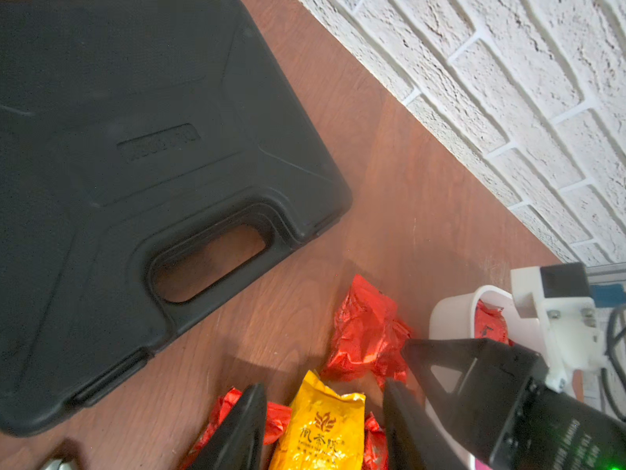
Centering the claw on the black tool case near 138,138 means moving it one hundred ten millimetres to the left and sixty-nine millimetres up.
Aiming the tool tip at the yellow tea bag near 321,443 without moving forward requires four millimetres to the left and one hundred twenty-five millimetres down.
The depth at the black tool case is one hundred fifty-three millimetres.
To be in line with the red bag near 370,335, the fingertips should slide forty-one millimetres to the right.
In the gripper's forward direction, the gap from the tips to the yellow tea bag near 321,443 measures forty-nine millimetres.
